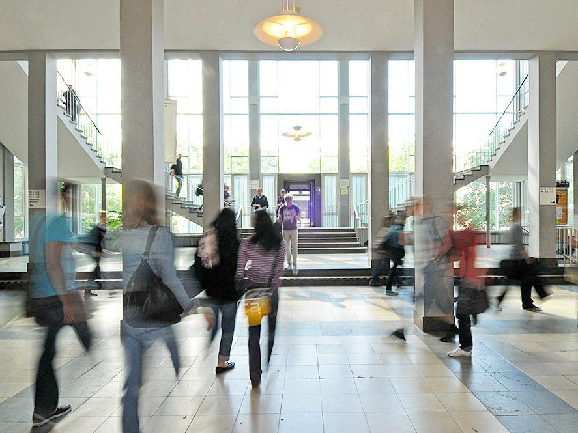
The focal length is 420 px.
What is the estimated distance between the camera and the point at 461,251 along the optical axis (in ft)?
13.1

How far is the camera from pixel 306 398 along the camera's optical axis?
3.33 metres

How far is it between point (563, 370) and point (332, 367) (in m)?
2.15

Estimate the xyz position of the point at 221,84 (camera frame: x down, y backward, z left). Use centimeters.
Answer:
(-287, -912, 147)

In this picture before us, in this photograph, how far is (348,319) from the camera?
5.80 m

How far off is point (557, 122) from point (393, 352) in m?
10.8

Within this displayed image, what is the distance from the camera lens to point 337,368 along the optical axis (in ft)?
13.0

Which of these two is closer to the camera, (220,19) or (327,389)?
(327,389)

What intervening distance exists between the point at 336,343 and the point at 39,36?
7.62m

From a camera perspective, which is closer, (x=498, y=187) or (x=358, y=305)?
(x=358, y=305)

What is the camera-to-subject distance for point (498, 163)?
12.0 m

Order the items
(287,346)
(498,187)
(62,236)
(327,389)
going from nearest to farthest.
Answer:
(62,236) < (327,389) < (287,346) < (498,187)

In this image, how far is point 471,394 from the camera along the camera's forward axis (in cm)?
333

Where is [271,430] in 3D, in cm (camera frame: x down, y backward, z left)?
(145, -284, 12)

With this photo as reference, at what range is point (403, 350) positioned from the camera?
14.6 ft

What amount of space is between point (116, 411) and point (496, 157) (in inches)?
473

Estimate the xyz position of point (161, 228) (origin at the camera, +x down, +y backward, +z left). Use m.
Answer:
(0.07, -2.54, 0.77)

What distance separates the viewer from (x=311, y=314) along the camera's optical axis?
20.2ft

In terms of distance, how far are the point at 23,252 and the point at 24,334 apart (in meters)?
10.7

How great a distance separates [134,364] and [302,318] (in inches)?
148

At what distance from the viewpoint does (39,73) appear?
8534mm

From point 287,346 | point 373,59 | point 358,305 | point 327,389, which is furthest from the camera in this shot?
point 373,59

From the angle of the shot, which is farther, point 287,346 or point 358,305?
point 358,305
